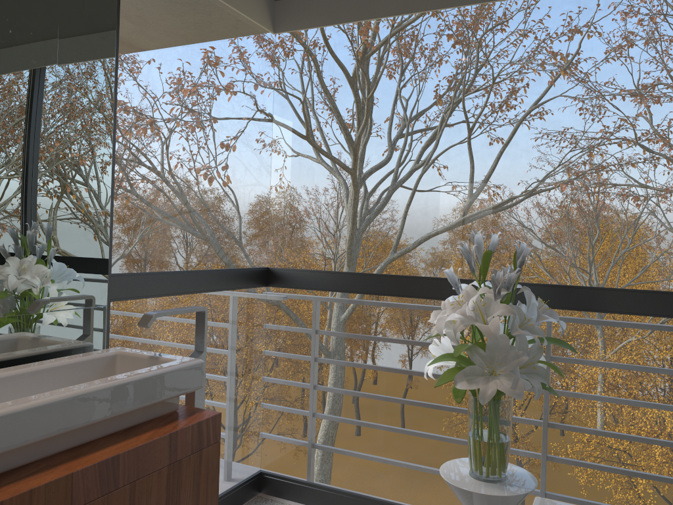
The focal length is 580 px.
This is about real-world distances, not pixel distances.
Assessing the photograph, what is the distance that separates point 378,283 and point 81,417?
145 cm

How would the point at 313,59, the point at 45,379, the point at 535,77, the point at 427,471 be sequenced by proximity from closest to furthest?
the point at 45,379
the point at 535,77
the point at 427,471
the point at 313,59

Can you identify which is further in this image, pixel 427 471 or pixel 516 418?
pixel 427 471

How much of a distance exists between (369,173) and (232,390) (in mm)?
10644

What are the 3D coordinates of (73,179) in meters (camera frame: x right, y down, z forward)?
(-0.79, -0.20, 1.76)

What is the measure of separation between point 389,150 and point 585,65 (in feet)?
42.5

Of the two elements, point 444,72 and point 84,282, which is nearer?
point 84,282

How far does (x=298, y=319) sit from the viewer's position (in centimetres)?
1526

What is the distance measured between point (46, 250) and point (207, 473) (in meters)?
0.78

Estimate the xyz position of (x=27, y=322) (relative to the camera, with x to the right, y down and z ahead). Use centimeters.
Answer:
(-87, 21, 164)

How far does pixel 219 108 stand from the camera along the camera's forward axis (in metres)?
4.91

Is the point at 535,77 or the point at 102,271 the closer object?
the point at 102,271

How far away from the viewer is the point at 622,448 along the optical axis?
27367 millimetres

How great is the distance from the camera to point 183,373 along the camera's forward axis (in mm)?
1632

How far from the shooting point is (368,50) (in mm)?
16435

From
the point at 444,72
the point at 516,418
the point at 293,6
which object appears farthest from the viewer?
the point at 516,418

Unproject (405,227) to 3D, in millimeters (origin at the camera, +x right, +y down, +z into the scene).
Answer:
(573, -161, 4818)

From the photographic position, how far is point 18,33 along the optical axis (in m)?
1.57

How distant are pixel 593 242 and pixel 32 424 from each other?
1285 inches

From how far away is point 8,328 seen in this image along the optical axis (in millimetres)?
1590

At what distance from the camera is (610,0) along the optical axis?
4094 millimetres

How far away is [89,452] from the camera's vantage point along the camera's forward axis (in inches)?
53.2

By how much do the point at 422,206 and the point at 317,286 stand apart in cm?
227
